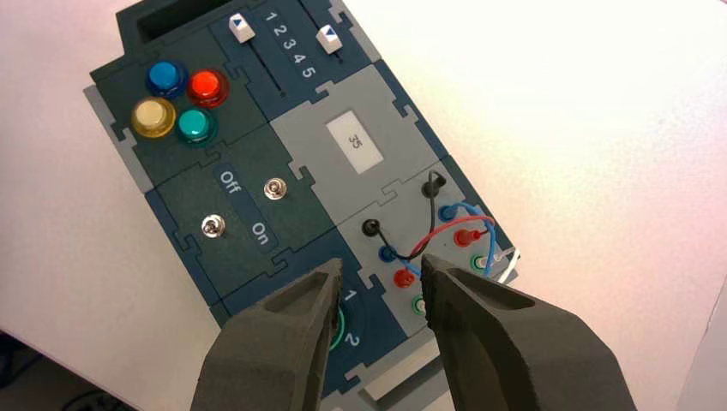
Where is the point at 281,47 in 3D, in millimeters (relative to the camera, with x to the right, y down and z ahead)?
(-66, -129, 300)

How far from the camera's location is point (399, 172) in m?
0.290

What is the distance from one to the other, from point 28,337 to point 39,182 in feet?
0.477

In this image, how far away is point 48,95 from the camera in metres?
0.368

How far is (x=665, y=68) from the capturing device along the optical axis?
42.3 centimetres

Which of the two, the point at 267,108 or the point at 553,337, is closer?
the point at 553,337

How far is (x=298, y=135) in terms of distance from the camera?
28.9 cm

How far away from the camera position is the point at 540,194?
38.6 cm

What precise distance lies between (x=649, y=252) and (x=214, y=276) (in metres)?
0.430

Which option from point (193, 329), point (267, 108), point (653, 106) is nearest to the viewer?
point (267, 108)

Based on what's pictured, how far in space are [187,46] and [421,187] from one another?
0.221 metres

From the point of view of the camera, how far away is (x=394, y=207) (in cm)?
28.5

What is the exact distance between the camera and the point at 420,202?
28.7 centimetres

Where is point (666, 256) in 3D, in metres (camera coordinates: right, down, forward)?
(0.325, 0.057, 0.385)

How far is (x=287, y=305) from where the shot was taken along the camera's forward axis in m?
0.093

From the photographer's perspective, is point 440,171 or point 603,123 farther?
point 603,123

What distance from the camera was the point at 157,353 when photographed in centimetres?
33.5

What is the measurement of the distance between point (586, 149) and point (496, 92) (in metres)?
0.117

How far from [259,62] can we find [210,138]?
74 millimetres

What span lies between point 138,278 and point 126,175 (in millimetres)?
103

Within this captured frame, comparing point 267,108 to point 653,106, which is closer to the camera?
point 267,108

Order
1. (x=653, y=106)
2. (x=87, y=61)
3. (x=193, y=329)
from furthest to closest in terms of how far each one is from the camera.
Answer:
1. (x=653, y=106)
2. (x=87, y=61)
3. (x=193, y=329)

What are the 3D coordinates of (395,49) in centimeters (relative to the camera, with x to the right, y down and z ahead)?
(3.7, -17.1, 40.2)
